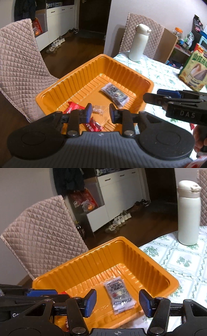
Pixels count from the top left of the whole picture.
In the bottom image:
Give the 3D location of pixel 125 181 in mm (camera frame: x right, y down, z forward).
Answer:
(391, -1354, 2239)

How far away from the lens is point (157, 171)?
2.257 metres

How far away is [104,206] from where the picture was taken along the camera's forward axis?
6.831 ft

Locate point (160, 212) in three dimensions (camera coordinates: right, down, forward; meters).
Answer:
(1.058, -0.767, 2.271)

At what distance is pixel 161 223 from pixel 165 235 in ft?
5.710

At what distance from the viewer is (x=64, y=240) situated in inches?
30.79

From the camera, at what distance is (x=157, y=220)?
6.677ft

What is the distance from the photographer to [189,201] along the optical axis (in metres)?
0.262

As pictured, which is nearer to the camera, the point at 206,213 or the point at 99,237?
the point at 206,213

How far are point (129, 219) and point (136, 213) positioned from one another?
0.286 meters

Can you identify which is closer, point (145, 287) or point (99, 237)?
point (145, 287)

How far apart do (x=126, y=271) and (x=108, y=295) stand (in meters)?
0.080

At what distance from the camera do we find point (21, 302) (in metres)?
0.117

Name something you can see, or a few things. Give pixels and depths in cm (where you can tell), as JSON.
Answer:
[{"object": "grey-and-clear snack packet", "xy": [119, 295]}, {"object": "white flask", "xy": [188, 214], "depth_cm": 28.5}, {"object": "orange ribbed plastic tray", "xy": [82, 265], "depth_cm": 33.5}]

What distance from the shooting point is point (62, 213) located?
738mm

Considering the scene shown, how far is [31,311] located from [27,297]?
0.244 ft

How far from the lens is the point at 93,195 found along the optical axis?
2.003 metres

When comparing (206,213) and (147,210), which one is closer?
(206,213)
